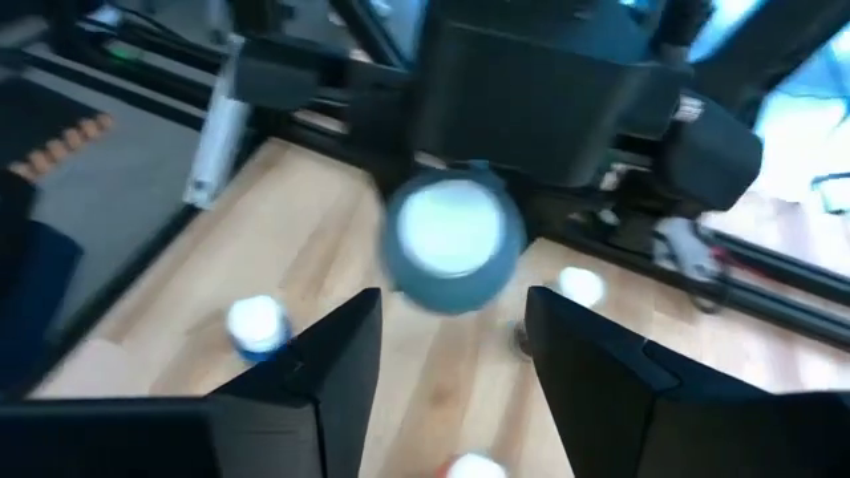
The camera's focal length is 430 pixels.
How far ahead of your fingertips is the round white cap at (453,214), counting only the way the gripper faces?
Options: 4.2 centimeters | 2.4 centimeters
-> 2.4 centimeters
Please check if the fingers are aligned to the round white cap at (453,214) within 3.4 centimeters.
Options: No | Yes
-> Yes
